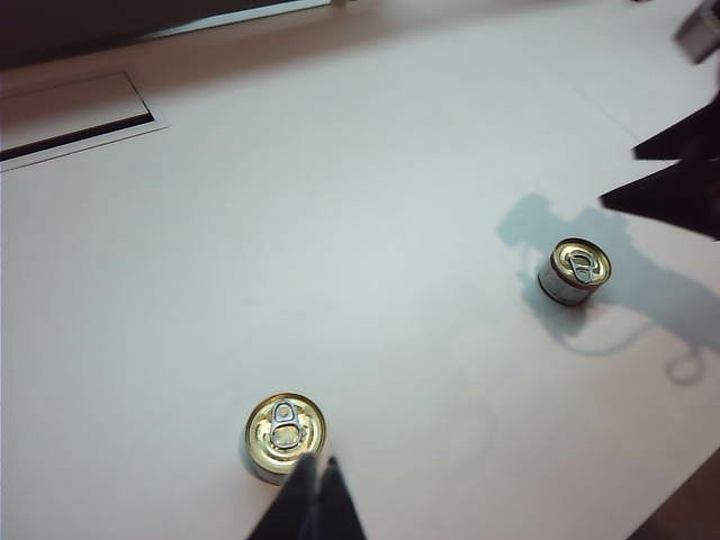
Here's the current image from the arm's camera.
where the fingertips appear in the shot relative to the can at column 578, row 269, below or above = below
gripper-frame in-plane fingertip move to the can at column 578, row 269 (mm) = 197 to the right; 146 down
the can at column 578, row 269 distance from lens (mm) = 468
